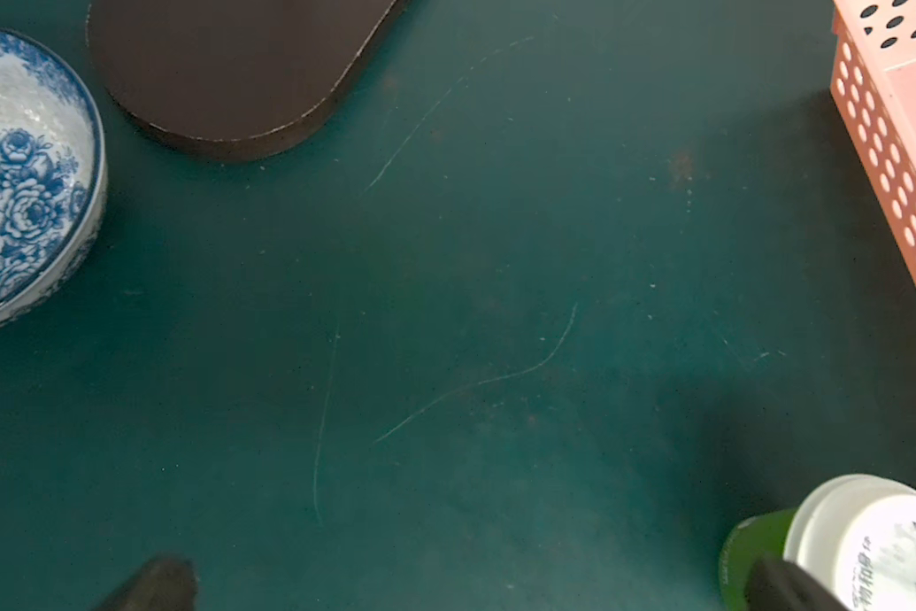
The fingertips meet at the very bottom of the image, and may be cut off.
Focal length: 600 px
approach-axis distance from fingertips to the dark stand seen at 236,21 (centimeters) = 23.5
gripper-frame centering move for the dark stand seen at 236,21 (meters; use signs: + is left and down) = 0.111, -0.055
